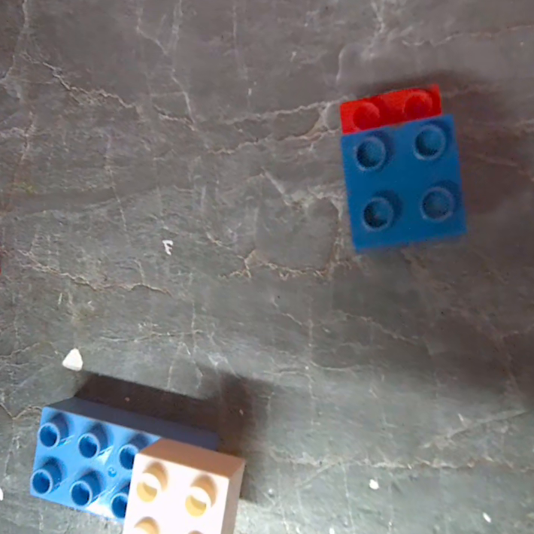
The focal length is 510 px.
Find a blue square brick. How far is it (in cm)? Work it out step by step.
Position in the image: (398, 162)
Edges: (347, 191), (460, 175)
Size in pixels = √((460 - 347)² + (191 - 175)²) = 114 px
Physical size ≈ 3.1 cm
Distance = focal length × physical size / size in pixels = 510 × 3.1 / 114 = 13.9 cm
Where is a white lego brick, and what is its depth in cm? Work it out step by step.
Position in the image: (178, 526)
Edges: (128, 501), (234, 520)
Size in pixels = √((234 - 128)² + (520 - 501)²) = 108 px
Physical size ≈ 3.4 cm
Distance = focal length × physical size / size in pixels = 510 × 3.4 / 108 = 16.1 cm
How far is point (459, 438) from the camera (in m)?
0.176
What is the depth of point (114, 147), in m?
0.205
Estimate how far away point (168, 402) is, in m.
0.198
